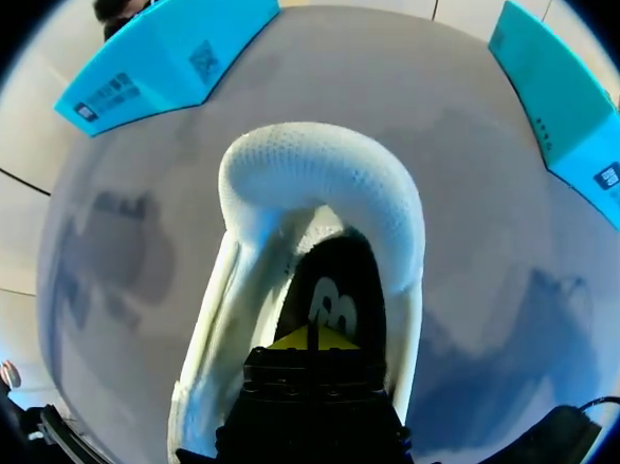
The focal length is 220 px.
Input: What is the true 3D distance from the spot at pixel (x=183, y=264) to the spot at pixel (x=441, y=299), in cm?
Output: 19.9 centimeters
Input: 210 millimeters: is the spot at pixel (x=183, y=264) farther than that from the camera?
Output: nope
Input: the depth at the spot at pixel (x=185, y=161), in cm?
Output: 18.7 centimeters
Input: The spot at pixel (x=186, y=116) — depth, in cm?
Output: 20.5 centimeters
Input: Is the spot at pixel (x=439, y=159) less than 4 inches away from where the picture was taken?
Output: nope
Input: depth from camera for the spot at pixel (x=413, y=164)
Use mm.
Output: 157 millimeters
